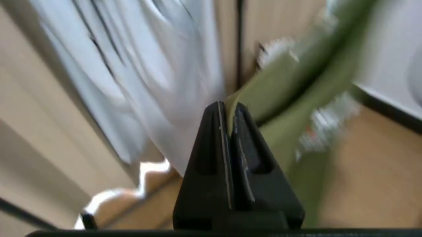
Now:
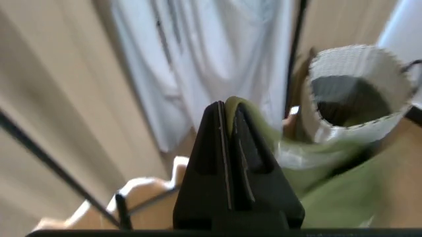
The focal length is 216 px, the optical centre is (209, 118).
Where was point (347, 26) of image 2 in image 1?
[288, 20]
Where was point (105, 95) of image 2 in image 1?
[50, 113]
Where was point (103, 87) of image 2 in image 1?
[46, 106]
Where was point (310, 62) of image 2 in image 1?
[258, 56]
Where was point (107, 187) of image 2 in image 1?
[70, 207]
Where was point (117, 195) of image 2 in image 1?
[83, 214]
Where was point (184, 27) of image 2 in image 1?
[118, 40]
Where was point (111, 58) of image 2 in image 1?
[48, 76]
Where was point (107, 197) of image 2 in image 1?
[72, 217]
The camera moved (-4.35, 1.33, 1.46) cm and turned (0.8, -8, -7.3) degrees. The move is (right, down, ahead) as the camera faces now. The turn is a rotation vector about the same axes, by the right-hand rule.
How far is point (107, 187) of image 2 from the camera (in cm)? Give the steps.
Match in image 1: (70, 207)
Lens distortion: small
Without the rotation = (70, 207) rotated by (-0.8, 8, 7.3) degrees = (99, 188)
Parallax in x = 99 - 107 = -8 px, too small to triangulate
Estimated depth ≈ 92.5 cm
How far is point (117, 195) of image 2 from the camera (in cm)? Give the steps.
Match in image 1: (83, 214)
Lens distortion: small
Without the rotation = (83, 214) rotated by (-0.8, 8, 7.3) degrees = (110, 197)
Parallax in x = 110 - 117 = -7 px, too small to triangulate
Estimated depth ≈ 97.6 cm
